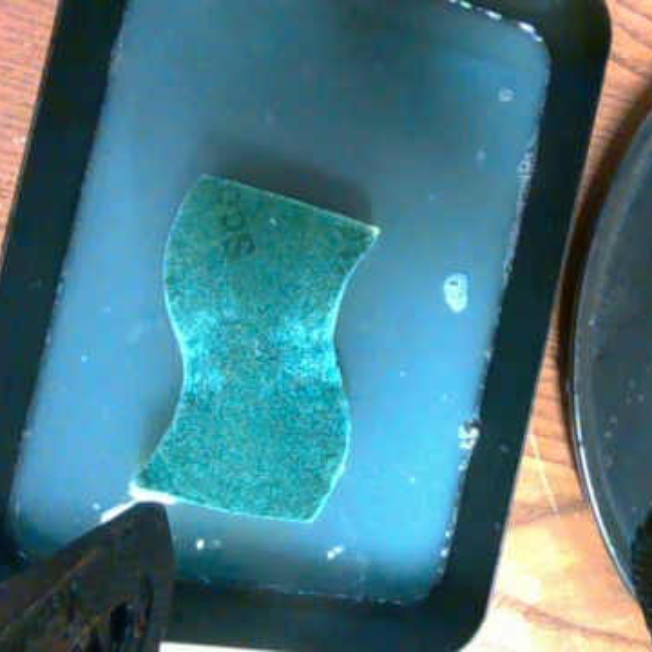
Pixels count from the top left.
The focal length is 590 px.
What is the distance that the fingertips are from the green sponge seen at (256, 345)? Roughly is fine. Estimated at 146 millimeters.
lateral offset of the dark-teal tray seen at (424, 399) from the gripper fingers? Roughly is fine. About 10 millimeters right, I think.
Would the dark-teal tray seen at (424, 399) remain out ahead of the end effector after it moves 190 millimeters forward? no
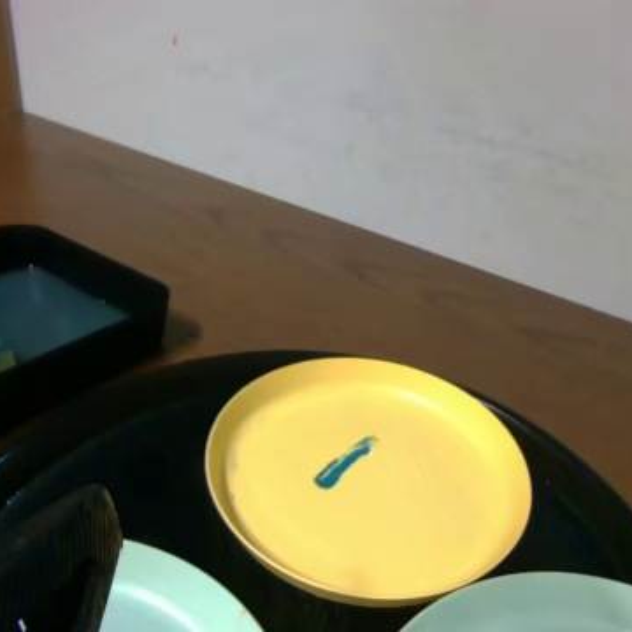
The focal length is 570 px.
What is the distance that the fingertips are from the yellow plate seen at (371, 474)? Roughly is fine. Estimated at 252 millimeters.
